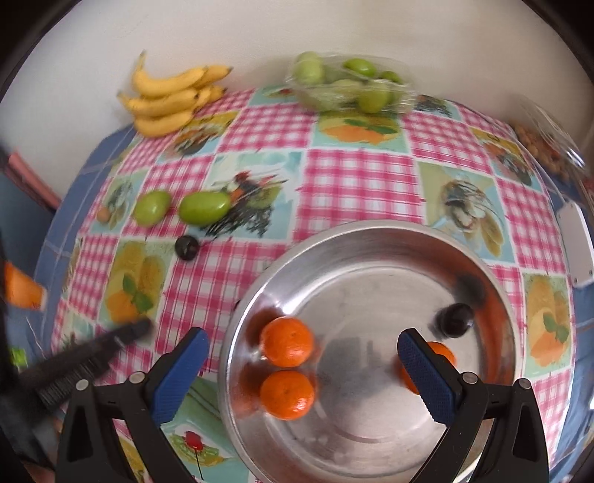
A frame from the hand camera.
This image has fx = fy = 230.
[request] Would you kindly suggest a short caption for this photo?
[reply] Robot gripper over a fruit-covered table
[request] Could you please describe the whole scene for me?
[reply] A gripper with blue pads on its fingers is held above a table covered with a pink checked cloth with fruit pictures. Below it is a large metal bowl holding round orange fruits and a dark round item. Elsewhere on the table are a bunch of bananas, some green fruits, another small dark item and a clear plastic container of green fruit.
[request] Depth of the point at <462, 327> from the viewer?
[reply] 13.7 centimeters
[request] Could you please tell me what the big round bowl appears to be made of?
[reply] Shiny metal, likely stainless steel
